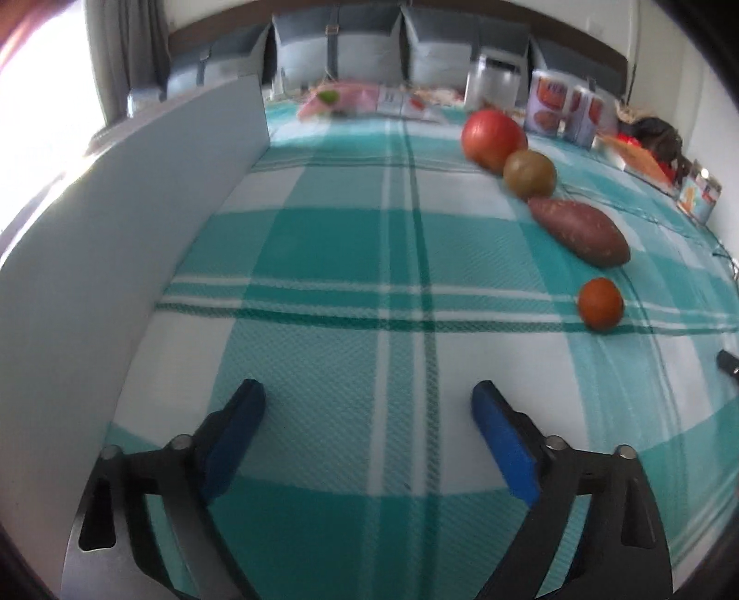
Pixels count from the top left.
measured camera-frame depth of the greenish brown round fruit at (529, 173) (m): 0.185
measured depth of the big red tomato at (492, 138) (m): 0.207
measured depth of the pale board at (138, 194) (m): 0.118
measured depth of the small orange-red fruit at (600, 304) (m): 0.118
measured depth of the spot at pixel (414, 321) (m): 0.140
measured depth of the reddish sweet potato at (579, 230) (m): 0.154
